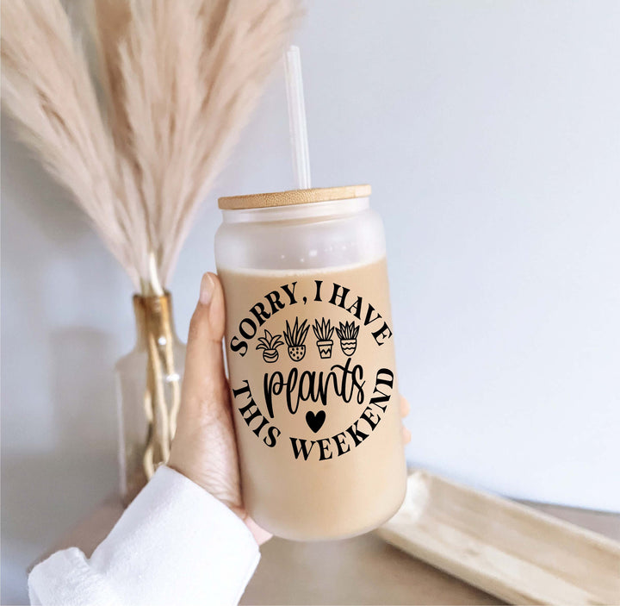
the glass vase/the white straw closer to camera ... the white straw
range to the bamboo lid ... 0.34 m
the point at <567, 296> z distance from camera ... 0.45 m
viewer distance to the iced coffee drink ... 0.35 m
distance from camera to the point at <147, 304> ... 0.48 m
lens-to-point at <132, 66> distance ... 0.44 m
